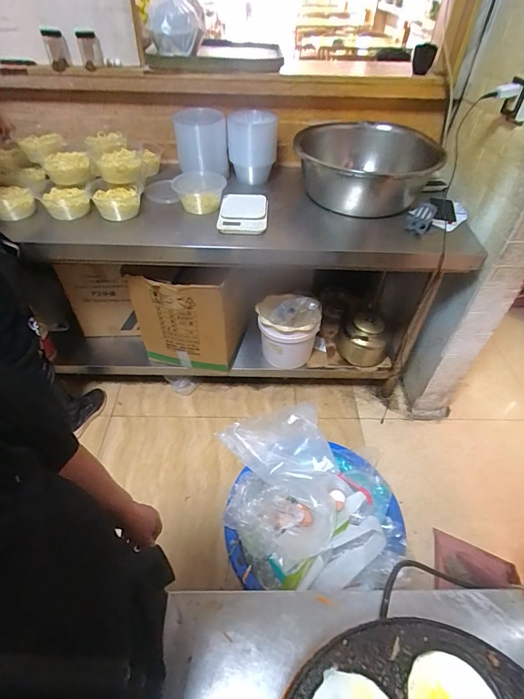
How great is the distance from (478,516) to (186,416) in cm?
118.9

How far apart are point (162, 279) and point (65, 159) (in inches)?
18.18

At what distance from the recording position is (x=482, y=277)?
1151 millimetres

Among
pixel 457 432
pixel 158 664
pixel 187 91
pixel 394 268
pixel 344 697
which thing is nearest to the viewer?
pixel 344 697

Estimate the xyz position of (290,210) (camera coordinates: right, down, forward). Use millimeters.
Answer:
(105, -506, 1342)

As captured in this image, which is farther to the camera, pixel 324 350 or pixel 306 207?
pixel 324 350

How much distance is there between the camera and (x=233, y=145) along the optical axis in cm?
127.4

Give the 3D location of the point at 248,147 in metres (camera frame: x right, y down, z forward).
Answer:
(-0.047, -0.686, 1.251)

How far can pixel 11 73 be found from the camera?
1239 millimetres

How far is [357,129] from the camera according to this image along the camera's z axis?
4.641 feet

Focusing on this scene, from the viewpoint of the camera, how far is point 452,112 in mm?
1313

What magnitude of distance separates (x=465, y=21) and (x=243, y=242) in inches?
40.73

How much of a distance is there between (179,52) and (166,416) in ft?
4.292

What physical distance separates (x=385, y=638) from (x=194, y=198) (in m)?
1.164

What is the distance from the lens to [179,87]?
1.227m

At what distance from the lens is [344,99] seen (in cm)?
133.1

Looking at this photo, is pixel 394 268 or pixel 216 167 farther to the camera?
pixel 216 167

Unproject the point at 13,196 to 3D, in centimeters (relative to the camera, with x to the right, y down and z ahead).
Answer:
(-75.6, -46.5, 112.1)

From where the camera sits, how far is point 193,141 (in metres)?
1.253

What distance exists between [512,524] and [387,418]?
56.5 centimetres

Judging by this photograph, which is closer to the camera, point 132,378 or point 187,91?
point 187,91

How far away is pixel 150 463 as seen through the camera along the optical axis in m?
1.466

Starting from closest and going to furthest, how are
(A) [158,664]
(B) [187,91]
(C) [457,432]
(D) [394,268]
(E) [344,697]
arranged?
(E) [344,697] < (A) [158,664] < (D) [394,268] < (B) [187,91] < (C) [457,432]
